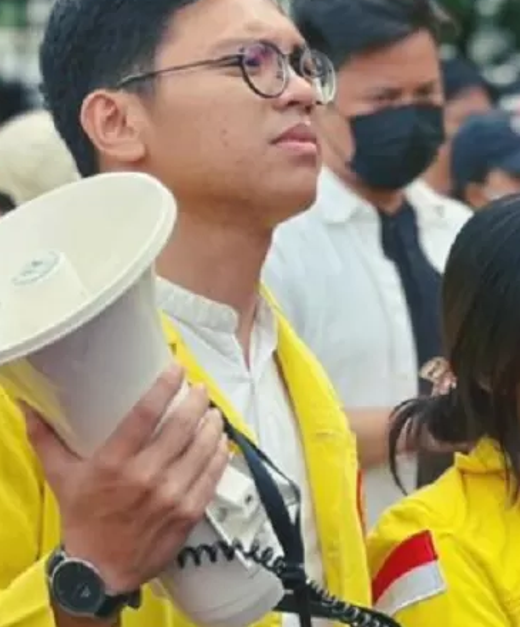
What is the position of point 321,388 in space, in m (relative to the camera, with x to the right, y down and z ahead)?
(0.08, 0.09, 2.78)

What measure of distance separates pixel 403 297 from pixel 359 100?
1.43 ft

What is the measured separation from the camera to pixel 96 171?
270 centimetres

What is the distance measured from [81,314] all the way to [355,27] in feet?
9.11

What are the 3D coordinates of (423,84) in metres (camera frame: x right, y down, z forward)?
(0.35, -0.49, 4.79)

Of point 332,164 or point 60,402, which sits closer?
point 60,402

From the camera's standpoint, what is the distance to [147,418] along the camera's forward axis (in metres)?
2.10

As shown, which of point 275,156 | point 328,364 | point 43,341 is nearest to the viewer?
point 43,341

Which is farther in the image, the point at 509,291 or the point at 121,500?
the point at 509,291

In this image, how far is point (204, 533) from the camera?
2195 millimetres

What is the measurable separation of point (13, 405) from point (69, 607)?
0.93 feet

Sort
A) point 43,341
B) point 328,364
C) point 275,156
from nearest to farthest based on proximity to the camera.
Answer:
point 43,341 < point 275,156 < point 328,364

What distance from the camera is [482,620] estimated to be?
2.80 m

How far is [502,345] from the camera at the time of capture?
9.91 ft

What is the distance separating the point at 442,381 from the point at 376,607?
0.45 m

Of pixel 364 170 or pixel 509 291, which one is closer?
pixel 509 291

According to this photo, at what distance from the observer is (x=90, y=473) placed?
2114mm

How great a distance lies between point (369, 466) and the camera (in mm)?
4305

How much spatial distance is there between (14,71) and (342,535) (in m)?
13.8

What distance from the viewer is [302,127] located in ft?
8.60

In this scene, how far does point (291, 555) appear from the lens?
237cm

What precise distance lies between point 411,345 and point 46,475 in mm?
2479

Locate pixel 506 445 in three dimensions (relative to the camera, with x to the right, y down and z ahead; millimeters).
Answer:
(330, 177, 2993)
